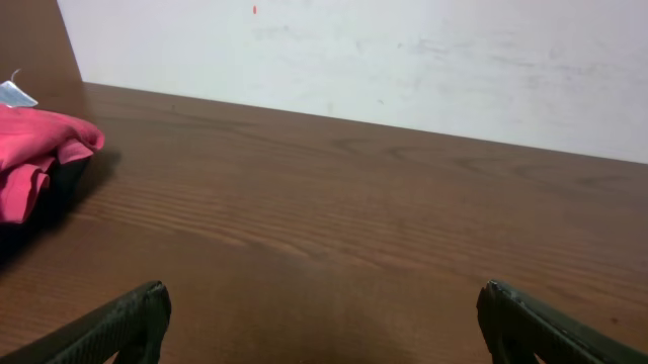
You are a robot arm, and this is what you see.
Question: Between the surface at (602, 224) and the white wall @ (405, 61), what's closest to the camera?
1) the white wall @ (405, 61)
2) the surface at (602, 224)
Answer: 2)

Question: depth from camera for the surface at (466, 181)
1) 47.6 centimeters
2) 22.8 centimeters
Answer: 1)

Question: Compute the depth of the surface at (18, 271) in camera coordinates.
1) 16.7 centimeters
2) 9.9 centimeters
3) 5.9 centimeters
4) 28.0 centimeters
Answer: 4)

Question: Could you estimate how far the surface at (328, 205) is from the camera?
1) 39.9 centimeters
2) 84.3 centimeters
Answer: 1)

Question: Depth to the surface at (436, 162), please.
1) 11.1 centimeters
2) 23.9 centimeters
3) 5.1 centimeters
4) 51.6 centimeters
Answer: 4)

